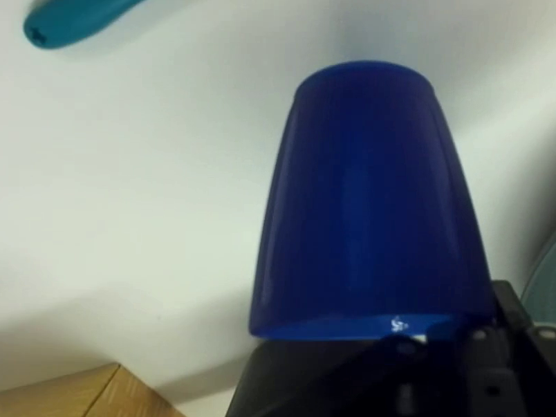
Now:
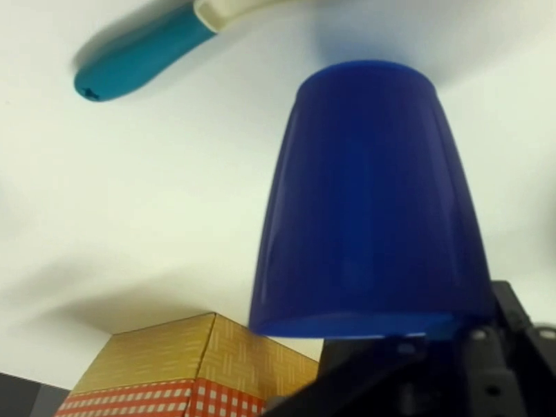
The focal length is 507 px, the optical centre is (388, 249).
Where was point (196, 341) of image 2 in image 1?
[87, 390]
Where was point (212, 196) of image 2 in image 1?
[141, 187]
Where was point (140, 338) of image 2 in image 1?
[23, 394]
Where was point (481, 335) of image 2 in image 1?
on the gripper
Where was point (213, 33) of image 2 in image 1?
out of view
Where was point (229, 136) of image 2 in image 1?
[170, 108]
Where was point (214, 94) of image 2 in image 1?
[163, 54]
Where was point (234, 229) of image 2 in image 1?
[158, 237]
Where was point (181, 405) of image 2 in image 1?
out of view
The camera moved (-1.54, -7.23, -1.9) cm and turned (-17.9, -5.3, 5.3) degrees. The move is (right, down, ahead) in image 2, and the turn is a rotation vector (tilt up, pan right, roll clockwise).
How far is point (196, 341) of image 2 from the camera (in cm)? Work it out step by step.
In image 1: (87, 390)
Lens distortion: small
Without the rotation = (87, 390) rotated by (17.9, 5.3, -5.3) degrees = (164, 248)
Shift in y = 248 - 341 = -93 px
Pixels from centre = 248 - 249 = -1 px
Depth = (focal length * move down - pixels from centre * move ahead) / shift = (507 * (-7.23) - (-1) * (-1.9)) / (-93) = (-3665.61 - 1.9) / (-93) = -3667.51 / (-93) = 39.4 cm
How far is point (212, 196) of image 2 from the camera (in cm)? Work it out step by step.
In image 1: (141, 187)
Lens distortion: small
Without the rotation = (141, 187) rotated by (17.9, 5.3, -5.3) degrees = (167, 44)
Shift in y = 44 - 196 = -152 px
Pixels from centre = 44 - 249 = -205 px
Depth = (focal length * move down - pixels from centre * move ahead) / shift = (507 * (-7.23) - (-205) * (-1.9)) / (-152) = (-3665.61 - 389.5) / (-152) = -4055.11 / (-152) = 26.7 cm
